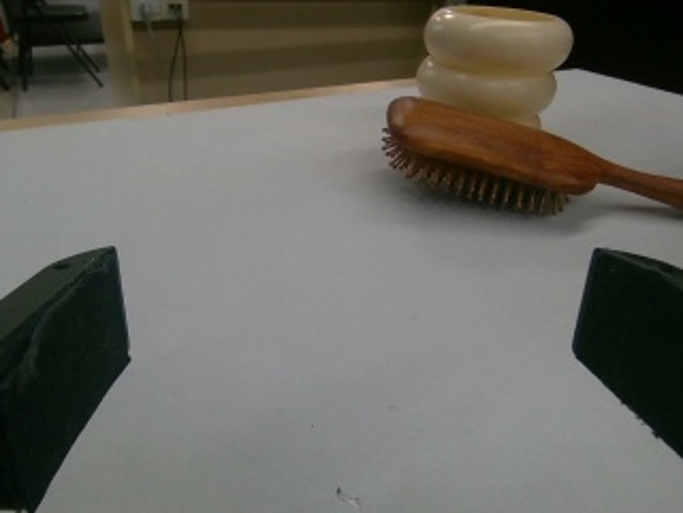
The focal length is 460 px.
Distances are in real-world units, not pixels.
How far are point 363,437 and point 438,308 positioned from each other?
0.266 feet

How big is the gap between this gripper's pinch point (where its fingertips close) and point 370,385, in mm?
81

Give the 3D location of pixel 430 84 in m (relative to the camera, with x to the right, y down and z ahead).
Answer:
(0.066, -0.130, 0.356)

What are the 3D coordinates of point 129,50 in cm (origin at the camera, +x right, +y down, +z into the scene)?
(-65.4, -63.5, 136.9)

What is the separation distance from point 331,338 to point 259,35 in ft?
5.152

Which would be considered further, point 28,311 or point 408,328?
point 408,328

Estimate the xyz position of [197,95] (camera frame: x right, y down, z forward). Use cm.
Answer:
(-48.6, -54.3, 152.2)

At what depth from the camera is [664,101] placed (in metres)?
0.569

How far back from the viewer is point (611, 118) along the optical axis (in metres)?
0.502

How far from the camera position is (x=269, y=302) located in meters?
0.211

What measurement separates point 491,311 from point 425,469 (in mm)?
93

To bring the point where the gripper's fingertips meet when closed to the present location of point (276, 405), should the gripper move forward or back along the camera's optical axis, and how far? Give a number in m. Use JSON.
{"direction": "forward", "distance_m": 0.053}

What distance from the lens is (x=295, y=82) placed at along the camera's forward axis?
5.499 feet

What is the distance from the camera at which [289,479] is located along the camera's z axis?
14.2cm

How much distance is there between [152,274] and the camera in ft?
0.722

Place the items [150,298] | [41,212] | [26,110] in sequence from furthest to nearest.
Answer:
[26,110] → [41,212] → [150,298]

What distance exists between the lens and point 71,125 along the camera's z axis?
37.8 cm

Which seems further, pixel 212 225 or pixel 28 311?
pixel 212 225

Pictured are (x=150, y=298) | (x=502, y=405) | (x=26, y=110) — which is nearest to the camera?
(x=502, y=405)

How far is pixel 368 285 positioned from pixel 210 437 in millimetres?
107

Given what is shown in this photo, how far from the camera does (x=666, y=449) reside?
0.169 m

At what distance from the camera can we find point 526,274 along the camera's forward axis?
25.1 centimetres

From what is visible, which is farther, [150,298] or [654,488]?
[150,298]

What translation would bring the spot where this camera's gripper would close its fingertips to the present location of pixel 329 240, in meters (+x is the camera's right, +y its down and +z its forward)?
(-0.007, -0.011, 0.149)

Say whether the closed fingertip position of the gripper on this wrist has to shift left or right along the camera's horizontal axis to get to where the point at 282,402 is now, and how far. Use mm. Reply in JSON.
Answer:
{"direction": "left", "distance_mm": 21}

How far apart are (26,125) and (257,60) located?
128.6 centimetres

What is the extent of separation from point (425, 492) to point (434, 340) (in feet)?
0.226
